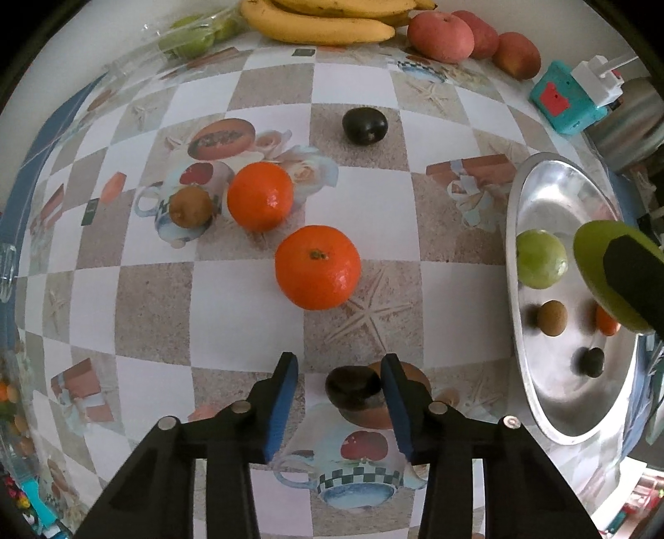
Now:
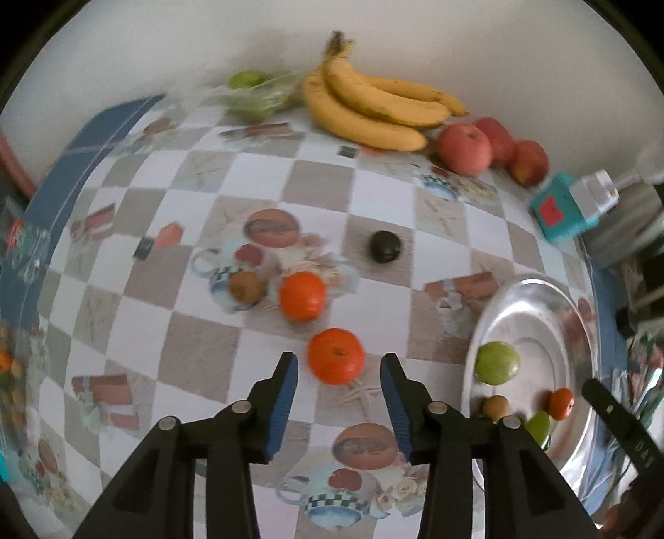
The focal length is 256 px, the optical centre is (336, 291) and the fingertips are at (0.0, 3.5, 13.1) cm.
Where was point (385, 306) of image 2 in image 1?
[379, 196]
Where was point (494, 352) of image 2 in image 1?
[537, 243]
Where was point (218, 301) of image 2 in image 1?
[165, 236]
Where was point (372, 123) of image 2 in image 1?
[326, 20]
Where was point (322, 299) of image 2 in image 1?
[289, 197]
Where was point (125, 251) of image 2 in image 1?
[74, 224]
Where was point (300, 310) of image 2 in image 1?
[255, 211]
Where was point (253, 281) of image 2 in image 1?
[195, 194]
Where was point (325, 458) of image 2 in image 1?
[331, 421]
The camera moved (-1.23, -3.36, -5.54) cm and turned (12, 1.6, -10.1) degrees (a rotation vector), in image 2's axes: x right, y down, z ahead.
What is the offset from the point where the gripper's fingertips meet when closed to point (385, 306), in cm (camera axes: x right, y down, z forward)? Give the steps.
Same point in image 1: (379, 196)
Lens distortion: too large to triangulate
Depth ≈ 21.1 cm
Right of the camera = (x - centre x) × depth / focal length = (385 - 336) × 21.1 / 256 = 4.0 cm
Down from the camera = (y - centre y) × depth / focal length = (306 - 291) × 21.1 / 256 = 1.2 cm
From the fingertips = (right, down, depth) - fingertips = (4.0, 1.2, 21.1) - (0.0, 3.5, 13.1) = (4.0, -2.3, 8.0) cm
Between the fingers? no
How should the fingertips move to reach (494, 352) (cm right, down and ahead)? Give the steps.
Same point in image 1: (537, 243)
Lens distortion: too large to triangulate
Depth ≈ 17.5 cm
Right of the camera ≈ 12.9 cm
Down from the camera ≈ 4.9 cm
From the fingertips = (right, down, depth) - fingertips = (12.9, 4.9, 17.5) - (0.0, 3.5, 13.1) = (12.9, 1.4, 4.4) cm
Between the fingers? no
